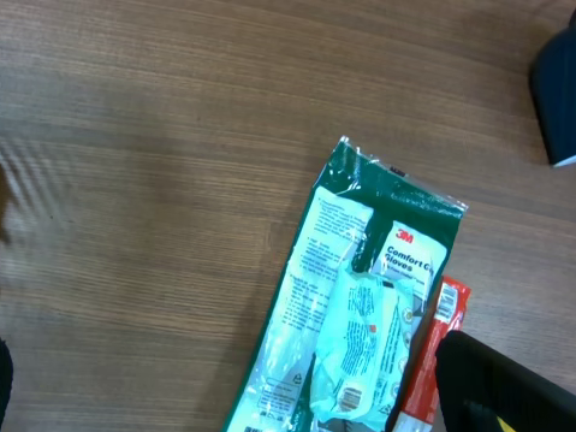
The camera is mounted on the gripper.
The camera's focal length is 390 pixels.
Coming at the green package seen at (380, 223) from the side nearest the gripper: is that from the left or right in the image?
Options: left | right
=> left
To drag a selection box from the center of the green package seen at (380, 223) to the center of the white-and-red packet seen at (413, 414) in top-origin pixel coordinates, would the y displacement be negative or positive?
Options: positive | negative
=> positive
